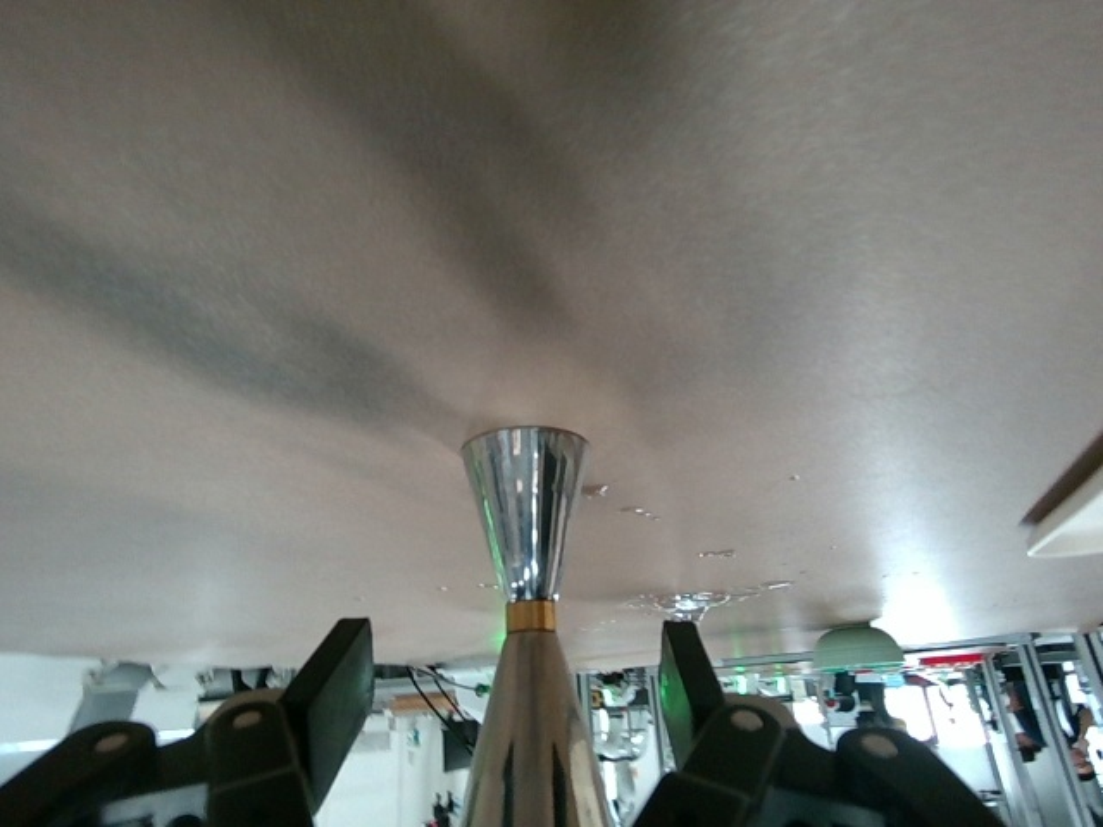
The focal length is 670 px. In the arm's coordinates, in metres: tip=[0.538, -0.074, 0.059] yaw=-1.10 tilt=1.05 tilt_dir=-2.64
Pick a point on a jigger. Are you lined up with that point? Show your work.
Jigger: at (526, 519)
Where the gripper would land if lowered vertically: (501, 423)
Error right in the picture ≈ 0.004 m
Error up in the picture ≈ -0.014 m
Picture right, in the arm's axes = (cos(yaw), sin(yaw)) = (cos(-1.10), sin(-1.10)) = (0.454, -0.891)
Picture up, in the arm's axes = (-sin(yaw), cos(yaw)) = (0.891, 0.454)
Move = error right × picture right + error up × picture up = 0.004 × (0.454, -0.891) + (-0.014) × (0.891, 0.454) = (-0.011, -0.010) m
New position = tip + move = (0.538, -0.074) + (-0.011, -0.010) = (0.527, -0.084) m
Distance to move = √((-0.011)² + (-0.010)²) = 0.015 m
Lined up (within 0.02 m)? 0.015 < 0.02, so yes
